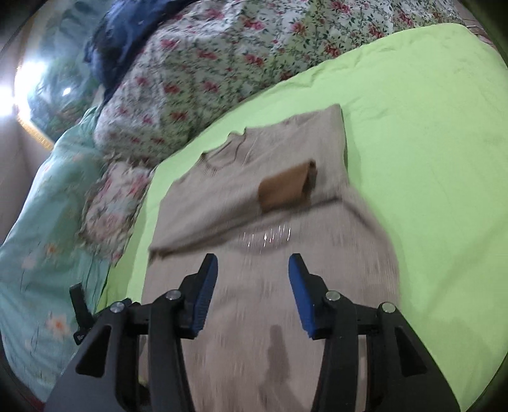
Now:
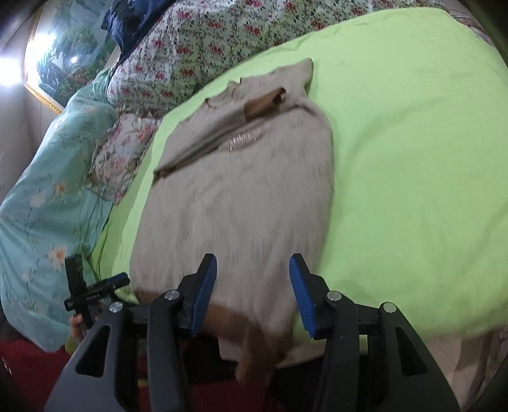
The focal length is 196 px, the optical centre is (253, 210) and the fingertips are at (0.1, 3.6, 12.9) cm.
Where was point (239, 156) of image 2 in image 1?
[257, 264]
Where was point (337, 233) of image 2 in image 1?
out of view
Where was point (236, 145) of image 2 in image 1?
[251, 249]
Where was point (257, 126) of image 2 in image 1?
[278, 223]
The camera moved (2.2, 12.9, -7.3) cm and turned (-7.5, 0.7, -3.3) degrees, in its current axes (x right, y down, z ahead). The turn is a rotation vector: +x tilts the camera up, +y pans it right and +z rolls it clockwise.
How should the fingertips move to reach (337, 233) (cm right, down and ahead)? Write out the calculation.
Same point in image 1: out of view, so can't triangulate
Depth by eye ≈ 14.9 cm
Right of the camera ≈ 6.8 cm
Down from the camera ≈ 1.9 cm
From the fingertips = (right, down, depth) − fingertips = (6.8, 1.9, 14.9) − (0.1, 3.6, 12.9) = (6.7, -1.7, 2.0) cm
Would the fingertips close on that exact spot? no
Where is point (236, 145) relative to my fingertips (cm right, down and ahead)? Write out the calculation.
Same point in image 1: (251, 249)
Lens distortion: small
Corrected for the turn = (251, 249) rotated by (7.5, -0.7, 3.3) degrees = (247, 223)
Shift in y = 223 − 145 = 78 px
Pixels from centre = 223 − 210 = 13 px
Depth = (focal length × move down − pixels from centre × move ahead) ÷ shift = (196 × 12.9 − 13 × (-7.3)) ÷ 78 = (2528.4 − (-94.9)) ÷ 78 = 2623.3 ÷ 78 = 33.6 cm
Right of the camera ≈ -3.0 cm
Down from the camera ≈ -11.6 cm
From the fingertips = (right, down, depth) − fingertips = (-3.0, -11.6, 33.6) − (0.1, 3.6, 12.9) = (-3.1, -15.2, 20.7) cm
Would the fingertips close on that exact spot? no
